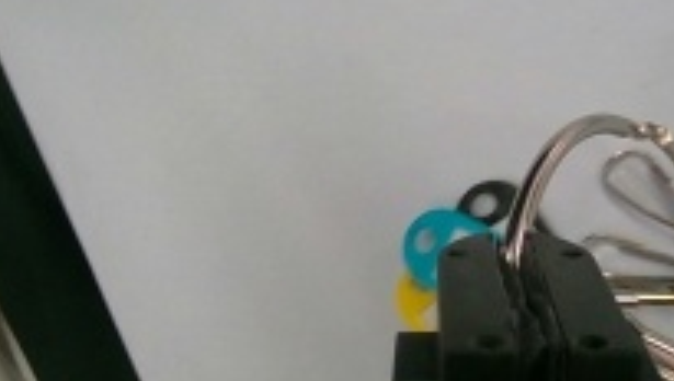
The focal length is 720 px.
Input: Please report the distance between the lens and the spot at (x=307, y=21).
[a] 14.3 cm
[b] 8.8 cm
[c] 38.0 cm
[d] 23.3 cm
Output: d
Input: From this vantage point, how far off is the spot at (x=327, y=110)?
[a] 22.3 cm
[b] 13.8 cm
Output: a
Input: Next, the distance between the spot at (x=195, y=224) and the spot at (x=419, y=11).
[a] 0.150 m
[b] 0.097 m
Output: b
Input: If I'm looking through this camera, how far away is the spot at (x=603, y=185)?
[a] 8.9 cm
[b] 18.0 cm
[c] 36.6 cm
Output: b
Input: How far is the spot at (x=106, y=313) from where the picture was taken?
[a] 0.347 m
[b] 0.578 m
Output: a
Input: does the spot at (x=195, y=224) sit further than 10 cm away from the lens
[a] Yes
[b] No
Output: a
